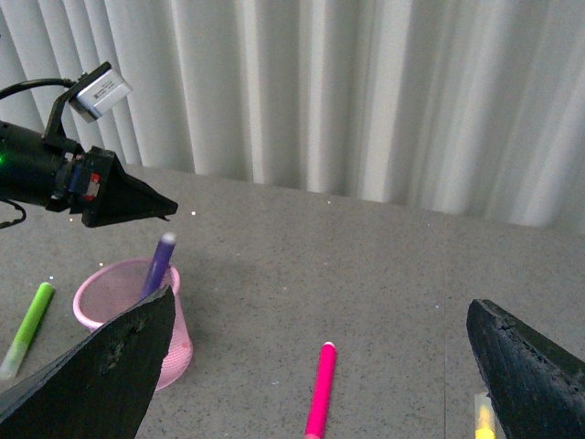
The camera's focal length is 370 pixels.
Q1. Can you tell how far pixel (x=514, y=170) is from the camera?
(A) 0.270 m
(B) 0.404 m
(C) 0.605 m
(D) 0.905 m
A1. C

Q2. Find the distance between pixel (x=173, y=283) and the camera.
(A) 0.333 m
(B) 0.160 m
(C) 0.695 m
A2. A

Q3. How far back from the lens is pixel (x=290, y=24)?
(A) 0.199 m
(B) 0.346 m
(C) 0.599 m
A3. C

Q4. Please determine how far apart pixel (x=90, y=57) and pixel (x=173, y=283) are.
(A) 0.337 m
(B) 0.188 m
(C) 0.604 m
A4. C

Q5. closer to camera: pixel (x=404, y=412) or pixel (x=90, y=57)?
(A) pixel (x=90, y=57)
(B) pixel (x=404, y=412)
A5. B

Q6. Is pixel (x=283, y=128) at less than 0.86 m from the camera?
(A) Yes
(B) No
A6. A

